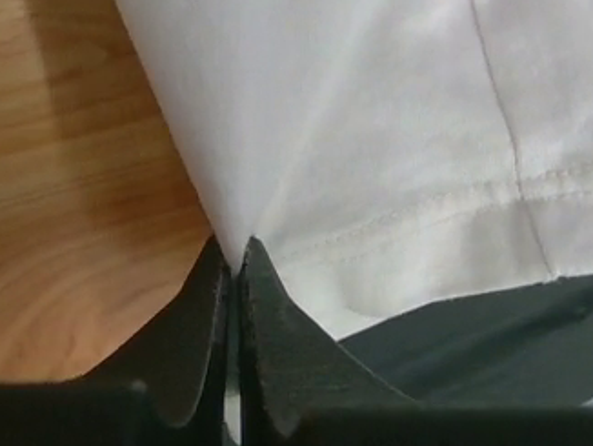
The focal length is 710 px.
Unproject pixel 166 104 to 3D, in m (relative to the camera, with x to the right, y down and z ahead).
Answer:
(-0.025, -0.023, 0.135)

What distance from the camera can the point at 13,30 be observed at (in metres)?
0.127

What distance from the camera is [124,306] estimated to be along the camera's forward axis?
0.172 meters

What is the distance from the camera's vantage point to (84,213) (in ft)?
0.505

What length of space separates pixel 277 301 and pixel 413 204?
7.4 centimetres

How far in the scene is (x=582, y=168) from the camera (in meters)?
0.201

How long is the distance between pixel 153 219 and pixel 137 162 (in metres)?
0.016

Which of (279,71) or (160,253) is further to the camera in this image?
(160,253)

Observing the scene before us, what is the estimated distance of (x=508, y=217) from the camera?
18.8 centimetres

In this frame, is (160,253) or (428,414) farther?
(160,253)

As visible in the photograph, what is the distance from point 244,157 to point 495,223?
0.075 meters

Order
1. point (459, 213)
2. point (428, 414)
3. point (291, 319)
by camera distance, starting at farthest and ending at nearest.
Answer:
point (459, 213) → point (291, 319) → point (428, 414)

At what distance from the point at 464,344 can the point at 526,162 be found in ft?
0.296

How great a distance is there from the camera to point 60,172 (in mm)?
146

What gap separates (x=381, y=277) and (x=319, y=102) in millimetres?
50

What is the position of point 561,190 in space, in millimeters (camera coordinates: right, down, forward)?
(71, -9, 198)

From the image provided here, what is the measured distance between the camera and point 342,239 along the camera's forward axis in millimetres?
170

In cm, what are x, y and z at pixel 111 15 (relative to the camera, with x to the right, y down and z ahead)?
(-3.7, -4.1, 13.6)

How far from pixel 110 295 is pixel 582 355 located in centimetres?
21.9

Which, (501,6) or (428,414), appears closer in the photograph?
(428,414)

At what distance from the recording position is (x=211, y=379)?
0.080m

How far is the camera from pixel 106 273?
16.5 cm

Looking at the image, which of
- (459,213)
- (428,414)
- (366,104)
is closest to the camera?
(428,414)
